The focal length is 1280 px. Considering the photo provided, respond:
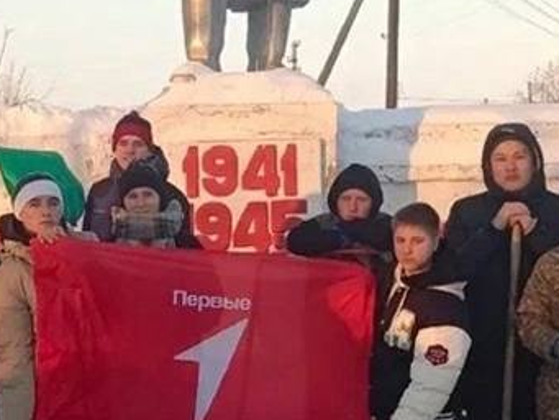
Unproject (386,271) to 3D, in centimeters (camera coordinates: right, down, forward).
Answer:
(44, 25, 520)

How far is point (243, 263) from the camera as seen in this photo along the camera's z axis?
17.4 feet

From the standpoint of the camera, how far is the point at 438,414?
487 centimetres

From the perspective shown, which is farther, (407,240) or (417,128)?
(417,128)

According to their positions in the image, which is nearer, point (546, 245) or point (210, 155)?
point (546, 245)

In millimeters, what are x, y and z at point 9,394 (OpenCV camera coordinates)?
(-1035, 706, 4875)

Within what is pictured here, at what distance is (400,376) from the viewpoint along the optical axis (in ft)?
16.3

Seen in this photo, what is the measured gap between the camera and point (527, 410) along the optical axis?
5362mm

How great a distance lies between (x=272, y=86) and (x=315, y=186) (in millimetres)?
830

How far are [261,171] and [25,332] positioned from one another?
475 cm

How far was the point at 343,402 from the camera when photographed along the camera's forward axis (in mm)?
5142

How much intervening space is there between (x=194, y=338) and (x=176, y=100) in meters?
4.66

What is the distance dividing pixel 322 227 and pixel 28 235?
122 centimetres

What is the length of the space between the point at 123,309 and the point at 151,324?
0.13 metres

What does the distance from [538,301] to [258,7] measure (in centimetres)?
638

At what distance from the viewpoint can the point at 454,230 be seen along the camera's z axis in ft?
18.0

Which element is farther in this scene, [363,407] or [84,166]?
[84,166]

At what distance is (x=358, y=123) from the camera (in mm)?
9995

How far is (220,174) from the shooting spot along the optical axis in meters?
9.59

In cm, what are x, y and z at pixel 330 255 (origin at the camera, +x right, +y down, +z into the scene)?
(21, 19, 536)

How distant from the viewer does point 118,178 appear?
583 cm
